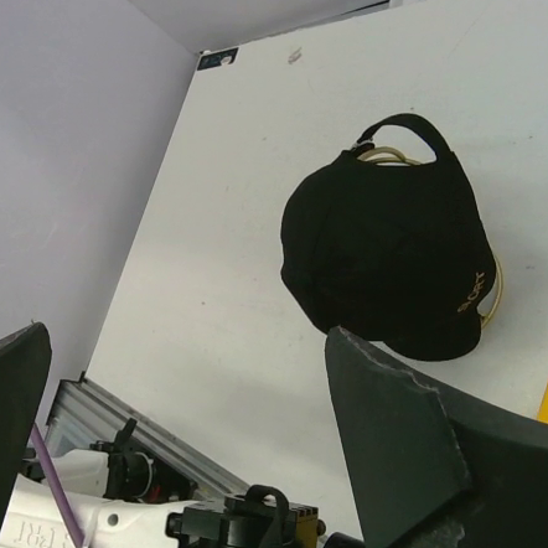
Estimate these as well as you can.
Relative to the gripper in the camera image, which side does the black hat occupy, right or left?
right

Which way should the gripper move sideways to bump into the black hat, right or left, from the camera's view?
right

